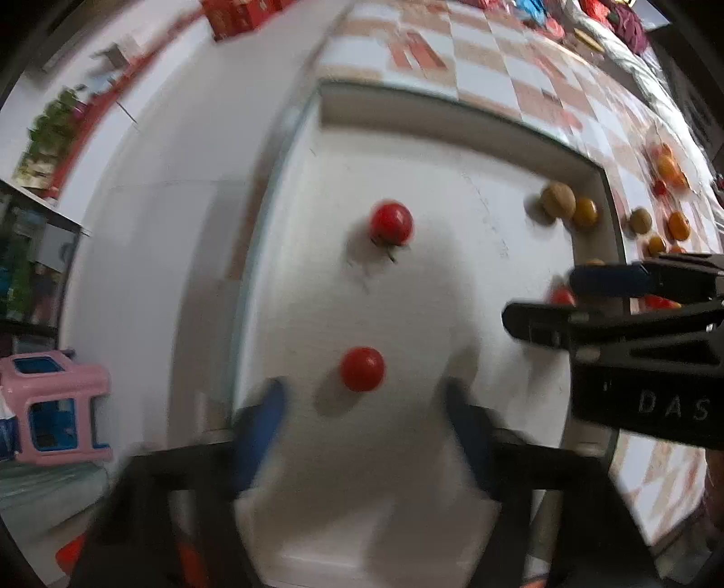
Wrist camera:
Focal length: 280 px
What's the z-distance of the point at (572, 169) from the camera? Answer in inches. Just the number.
5.8
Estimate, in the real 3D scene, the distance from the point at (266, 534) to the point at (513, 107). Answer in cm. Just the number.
37.3
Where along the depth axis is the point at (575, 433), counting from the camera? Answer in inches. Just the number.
5.2
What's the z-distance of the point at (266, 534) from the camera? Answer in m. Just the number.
0.116
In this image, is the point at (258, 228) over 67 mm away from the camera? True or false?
True
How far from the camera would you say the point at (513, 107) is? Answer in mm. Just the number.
177
